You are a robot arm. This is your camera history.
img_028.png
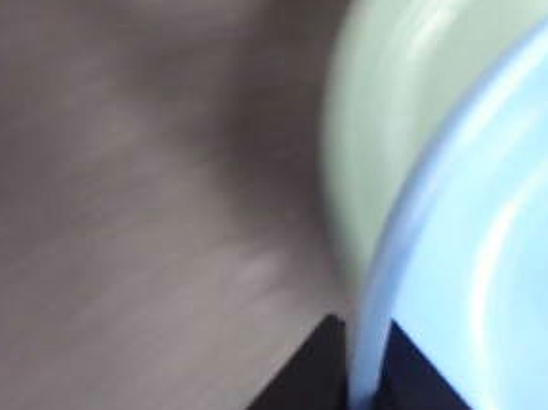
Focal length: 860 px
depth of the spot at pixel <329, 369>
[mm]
105 millimeters
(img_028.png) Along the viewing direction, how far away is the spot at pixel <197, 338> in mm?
257 millimeters
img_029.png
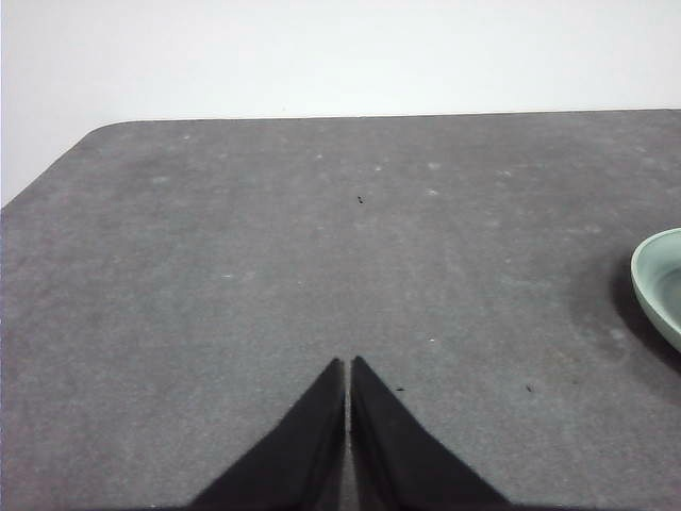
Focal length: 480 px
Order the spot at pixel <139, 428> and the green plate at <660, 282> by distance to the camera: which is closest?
the spot at pixel <139, 428>
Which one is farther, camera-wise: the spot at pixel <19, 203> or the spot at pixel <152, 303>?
the spot at pixel <19, 203>
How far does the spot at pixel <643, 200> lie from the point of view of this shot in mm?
477 millimeters
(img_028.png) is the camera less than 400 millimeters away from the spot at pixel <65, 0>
yes
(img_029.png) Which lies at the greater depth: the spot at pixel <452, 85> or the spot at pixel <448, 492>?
the spot at pixel <452, 85>
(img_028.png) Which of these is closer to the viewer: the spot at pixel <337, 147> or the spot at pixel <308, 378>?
the spot at pixel <308, 378>
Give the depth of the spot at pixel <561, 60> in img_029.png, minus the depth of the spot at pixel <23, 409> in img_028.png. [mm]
440 millimeters
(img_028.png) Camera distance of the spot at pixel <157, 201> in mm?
259 millimeters
